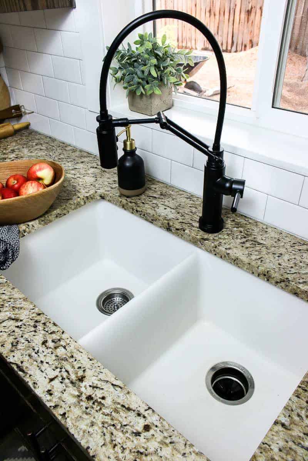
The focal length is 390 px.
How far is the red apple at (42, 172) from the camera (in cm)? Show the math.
Opposite edges: (26, 174), (54, 174)
Real size ≈ 8.5 cm
Size in the image = 54 - 26 = 28 px
Distance = focal length * real size / size in the image = 390 * 8.5 / 28 = 118.4 cm
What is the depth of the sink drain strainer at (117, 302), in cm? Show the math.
Opposite edges: (100, 312), (128, 290)
Real size ≈ 11.2 cm
Size in the image = sqrt((128 - 100)^2 + (312 - 290)^2) = 36 px
Distance = focal length * real size / size in the image = 390 * 11.2 / 36 = 121.3 cm
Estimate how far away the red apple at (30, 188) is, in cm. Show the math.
Opposite edges: (18, 193), (45, 186)
Real size ≈ 7.7 cm
Size in the image = sqrt((45 - 18)^2 + (193 - 186)^2) = 28 px
Distance = focal length * real size / size in the image = 390 * 7.7 / 28 = 107.2 cm
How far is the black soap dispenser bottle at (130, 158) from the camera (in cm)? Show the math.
Opposite edges: (127, 126), (133, 196)
Real size ≈ 22.0 cm
Size in the image = sqrt((133 - 127)^2 + (196 - 126)^2) = 70 px
Distance = focal length * real size / size in the image = 390 * 22.0 / 70 = 122.6 cm
